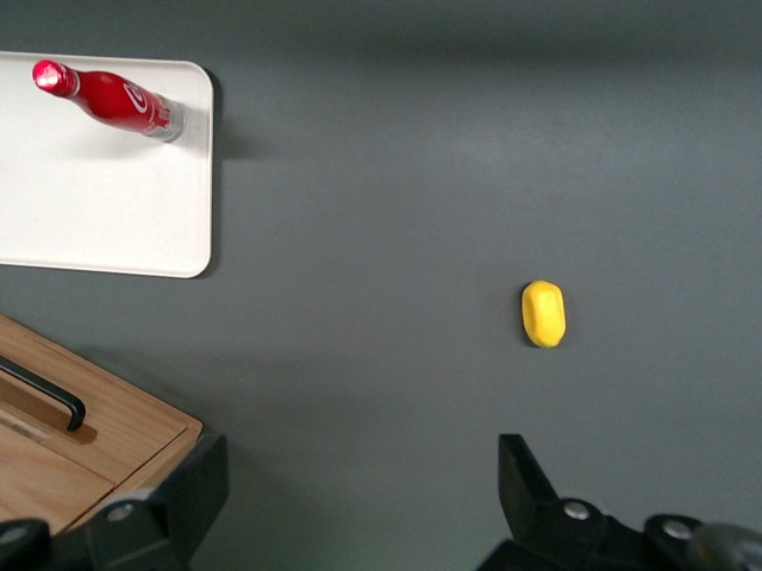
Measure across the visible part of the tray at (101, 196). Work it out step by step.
Actual span ≈ 26.6 cm
Edge pixels: (102, 271), (107, 59)
Span in the image = √((107 - 102)² + (271 - 59)²) = 212 px
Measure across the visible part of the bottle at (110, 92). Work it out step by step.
Actual span ≈ 4.9 cm
Edge pixels: (97, 120), (118, 76)
Span in the image = √((118 - 97)² + (120 - 76)²) = 49 px
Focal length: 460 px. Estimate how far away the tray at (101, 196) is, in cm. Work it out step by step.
Depth = focal length × actual span / span in the image = 460 × 26.6 / 212 = 57.7 cm
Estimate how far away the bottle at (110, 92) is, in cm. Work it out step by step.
Depth = focal length × actual span / span in the image = 460 × 4.9 / 49 = 46.0 cm
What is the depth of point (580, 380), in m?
0.591
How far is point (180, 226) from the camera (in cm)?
58.6
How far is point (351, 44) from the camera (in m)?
0.548
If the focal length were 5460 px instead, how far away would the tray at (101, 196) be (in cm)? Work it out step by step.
Depth = focal length × actual span / span in the image = 5460 × 26.6 / 212 = 685.1 cm
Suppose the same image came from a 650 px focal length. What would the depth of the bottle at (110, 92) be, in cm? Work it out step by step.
Depth = focal length × actual span / span in the image = 650 × 4.9 / 49 = 65.0 cm
